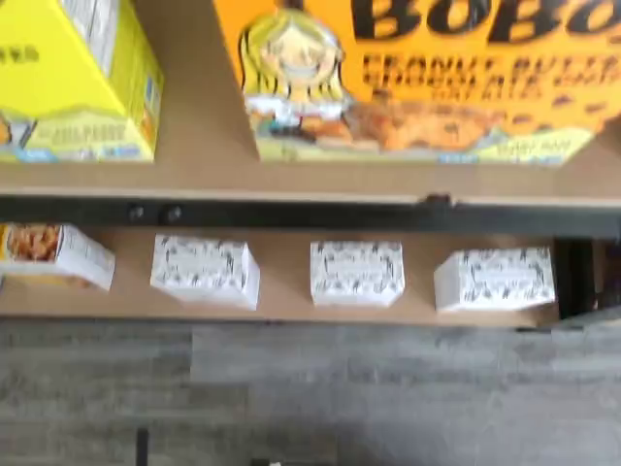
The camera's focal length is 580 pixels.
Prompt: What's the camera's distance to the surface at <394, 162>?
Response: ~29.4 centimetres

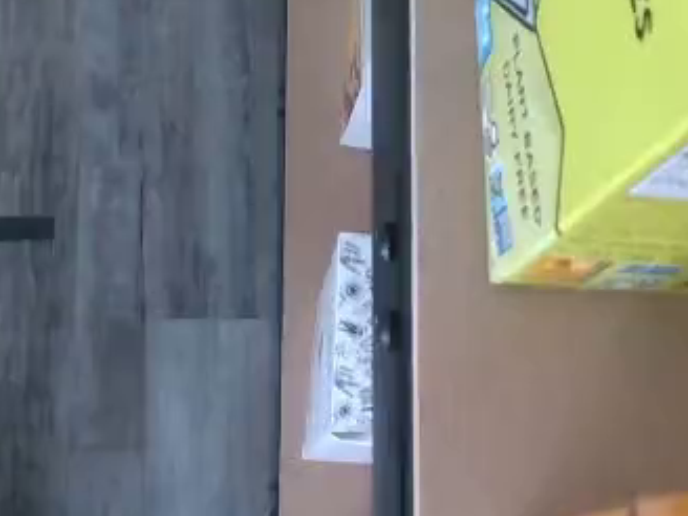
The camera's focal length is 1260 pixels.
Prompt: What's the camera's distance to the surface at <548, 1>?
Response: ~22.5 centimetres

